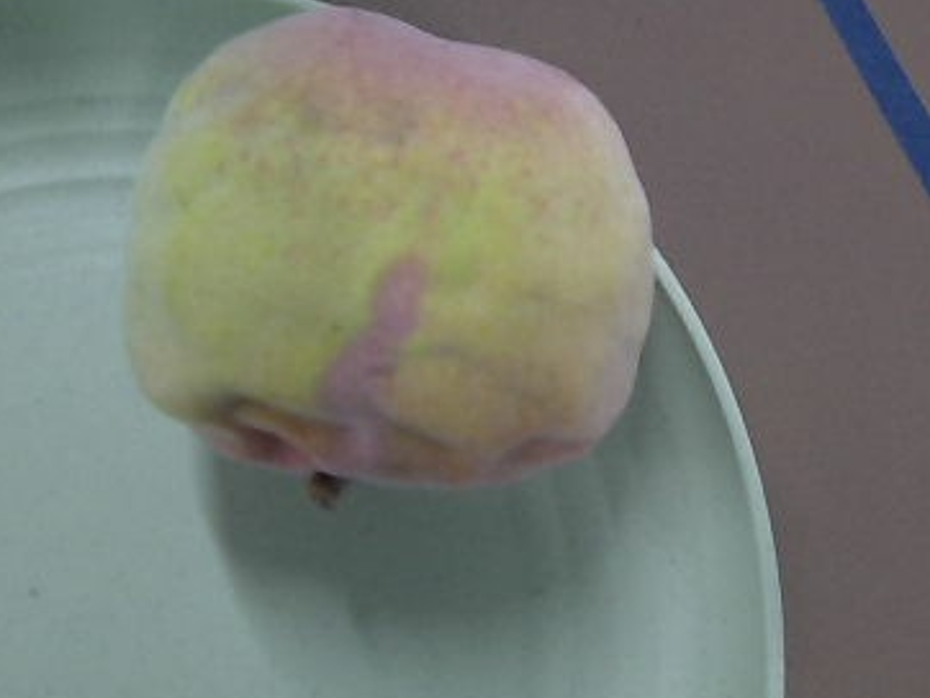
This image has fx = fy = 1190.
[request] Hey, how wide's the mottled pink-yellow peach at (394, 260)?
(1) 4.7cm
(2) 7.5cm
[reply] 2
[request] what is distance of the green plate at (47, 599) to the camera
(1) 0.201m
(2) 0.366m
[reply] 1
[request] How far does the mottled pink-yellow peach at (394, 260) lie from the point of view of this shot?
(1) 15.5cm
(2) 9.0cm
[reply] 1
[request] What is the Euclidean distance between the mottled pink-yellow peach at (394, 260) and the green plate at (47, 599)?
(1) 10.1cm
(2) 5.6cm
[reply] 1
